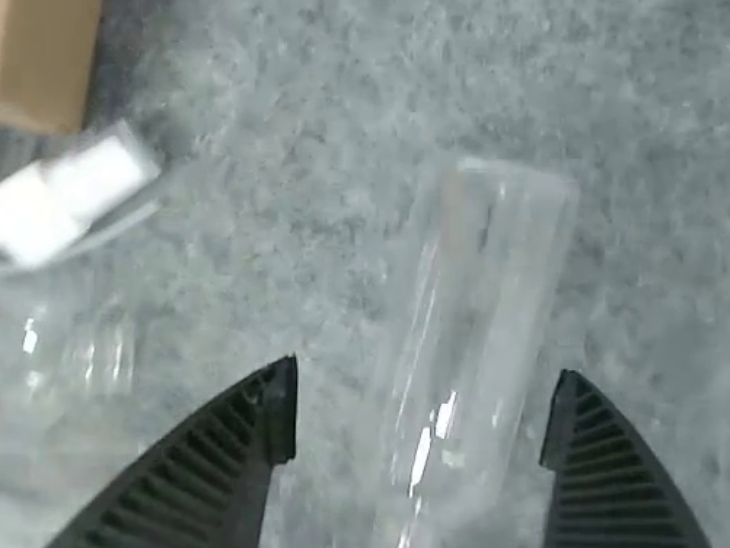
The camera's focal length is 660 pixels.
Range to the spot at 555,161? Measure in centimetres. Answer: 20.1
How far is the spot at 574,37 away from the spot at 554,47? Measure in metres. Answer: 0.007
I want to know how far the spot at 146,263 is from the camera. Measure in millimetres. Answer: 191
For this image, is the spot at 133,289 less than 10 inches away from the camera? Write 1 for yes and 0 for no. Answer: 1
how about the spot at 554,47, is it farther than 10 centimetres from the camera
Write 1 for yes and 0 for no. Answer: 1
